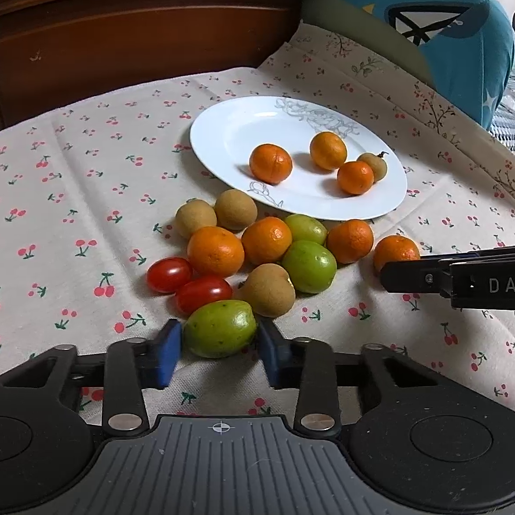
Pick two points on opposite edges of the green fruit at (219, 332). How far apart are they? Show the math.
True size ≈ 2.7 cm
Opposite edges: (211, 303), (227, 356)
Size in pixels = sqrt((227 - 211)^2 + (356 - 303)^2) = 55 px
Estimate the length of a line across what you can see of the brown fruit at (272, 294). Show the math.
True size ≈ 2.9 cm
Opposite edges: (248, 274), (290, 308)
Size in pixels = sqrt((290 - 248)^2 + (308 - 274)^2) = 54 px
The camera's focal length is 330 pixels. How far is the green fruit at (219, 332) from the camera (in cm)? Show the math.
Depth = focal length * true size / size in pixels = 330 * 2.7 / 55 = 16.2 cm
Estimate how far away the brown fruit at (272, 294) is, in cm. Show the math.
Depth = focal length * true size / size in pixels = 330 * 2.9 / 54 = 17.7 cm
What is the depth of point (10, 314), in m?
0.163
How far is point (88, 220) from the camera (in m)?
0.218
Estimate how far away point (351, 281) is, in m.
0.199
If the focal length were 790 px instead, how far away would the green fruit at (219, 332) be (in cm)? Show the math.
Depth = focal length * true size / size in pixels = 790 * 2.7 / 55 = 38.8 cm
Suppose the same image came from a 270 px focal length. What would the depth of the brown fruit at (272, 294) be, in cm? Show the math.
Depth = focal length * true size / size in pixels = 270 * 2.9 / 54 = 14.5 cm
